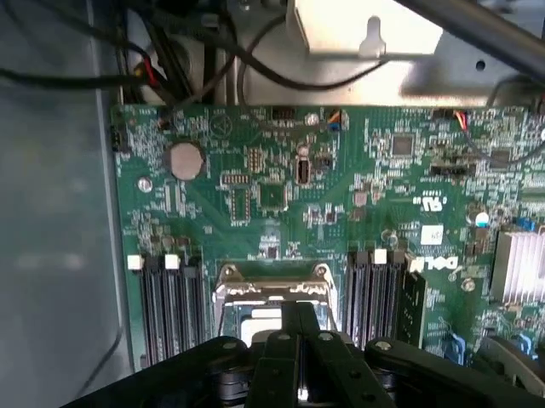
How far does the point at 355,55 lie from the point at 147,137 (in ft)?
0.414

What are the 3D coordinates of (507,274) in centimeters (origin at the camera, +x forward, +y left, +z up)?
(19.6, -13.9, -3.9)

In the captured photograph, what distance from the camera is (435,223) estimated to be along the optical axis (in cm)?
20.0

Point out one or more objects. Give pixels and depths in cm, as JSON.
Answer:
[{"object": "cpu", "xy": [260, 322], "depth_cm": 20.2}]

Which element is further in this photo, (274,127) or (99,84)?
(274,127)

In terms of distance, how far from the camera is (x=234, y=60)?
18.9 cm

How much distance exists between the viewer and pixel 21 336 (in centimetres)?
11.9

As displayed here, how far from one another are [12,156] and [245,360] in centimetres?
10.5

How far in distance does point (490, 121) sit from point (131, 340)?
0.252m

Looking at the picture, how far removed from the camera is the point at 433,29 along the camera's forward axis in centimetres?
10.1

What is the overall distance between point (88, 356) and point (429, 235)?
199mm

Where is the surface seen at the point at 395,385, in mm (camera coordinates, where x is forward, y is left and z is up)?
(95, -35, -51)

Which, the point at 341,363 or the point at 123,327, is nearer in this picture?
the point at 341,363

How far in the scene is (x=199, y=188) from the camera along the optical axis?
0.193 metres

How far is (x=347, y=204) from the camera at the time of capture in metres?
0.196

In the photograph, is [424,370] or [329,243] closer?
[424,370]

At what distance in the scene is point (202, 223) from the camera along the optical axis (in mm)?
197

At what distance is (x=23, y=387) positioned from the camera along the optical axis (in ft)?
0.394
